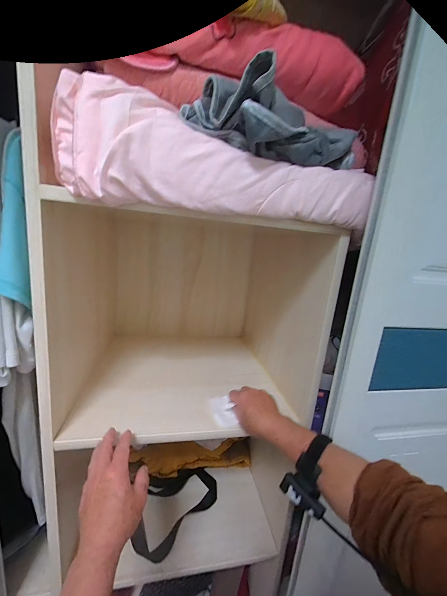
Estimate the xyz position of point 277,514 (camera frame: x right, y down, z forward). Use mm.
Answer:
(145, 579, 670)

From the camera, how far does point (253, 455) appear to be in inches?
32.83

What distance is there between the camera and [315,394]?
516mm

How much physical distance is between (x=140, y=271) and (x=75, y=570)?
71.9 cm

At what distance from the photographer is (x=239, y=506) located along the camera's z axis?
2.321ft

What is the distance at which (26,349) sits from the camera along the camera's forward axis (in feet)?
1.36

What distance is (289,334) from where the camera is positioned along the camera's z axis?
2.108ft

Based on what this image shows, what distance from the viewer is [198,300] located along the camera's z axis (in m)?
0.94

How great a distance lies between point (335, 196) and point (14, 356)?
0.58 meters

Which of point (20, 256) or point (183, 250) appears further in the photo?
point (183, 250)

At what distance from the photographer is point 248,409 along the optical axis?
0.48 m

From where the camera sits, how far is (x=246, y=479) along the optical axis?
0.78 m

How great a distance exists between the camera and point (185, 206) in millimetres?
375

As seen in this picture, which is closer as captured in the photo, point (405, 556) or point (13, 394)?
point (405, 556)

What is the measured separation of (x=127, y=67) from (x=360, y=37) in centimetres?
67.4

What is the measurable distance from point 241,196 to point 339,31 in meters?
0.79

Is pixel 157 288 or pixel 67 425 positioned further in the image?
pixel 157 288

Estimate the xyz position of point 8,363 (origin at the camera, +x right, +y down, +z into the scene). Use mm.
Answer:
(-338, 102, 393)

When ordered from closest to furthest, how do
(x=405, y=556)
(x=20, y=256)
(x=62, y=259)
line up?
(x=405, y=556), (x=20, y=256), (x=62, y=259)

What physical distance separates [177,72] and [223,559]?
41.46 inches

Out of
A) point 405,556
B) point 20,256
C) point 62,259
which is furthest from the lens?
point 62,259

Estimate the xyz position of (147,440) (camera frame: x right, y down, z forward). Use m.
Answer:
(-0.142, 0.266, 0.469)

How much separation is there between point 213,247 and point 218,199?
0.53 m
